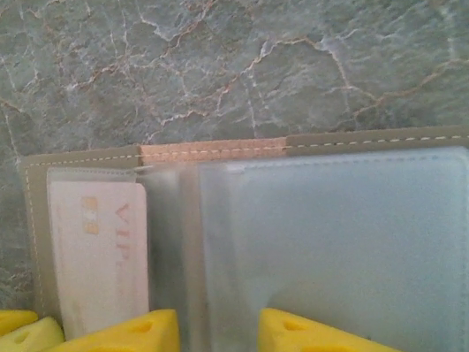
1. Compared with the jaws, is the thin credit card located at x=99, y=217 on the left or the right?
That's left.
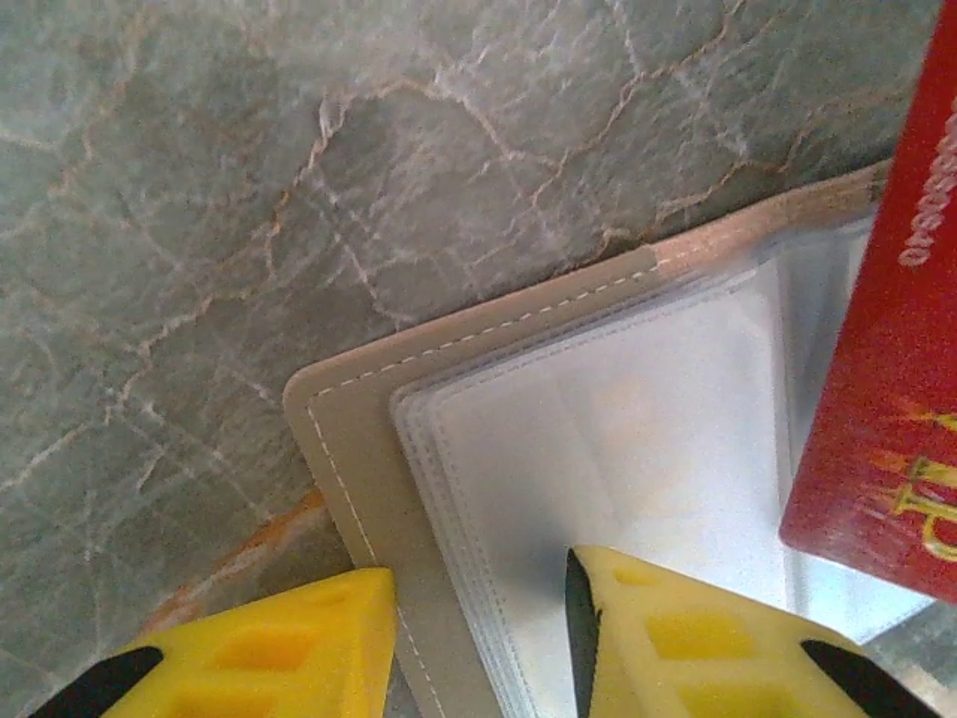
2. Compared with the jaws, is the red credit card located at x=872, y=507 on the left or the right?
That's right.
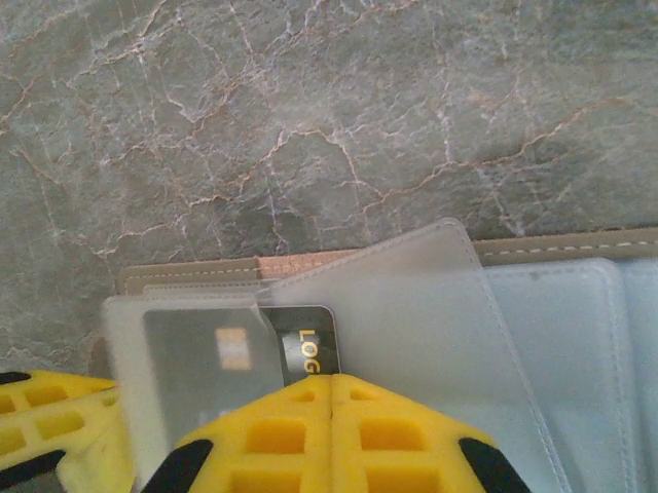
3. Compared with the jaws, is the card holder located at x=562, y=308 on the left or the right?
That's right.
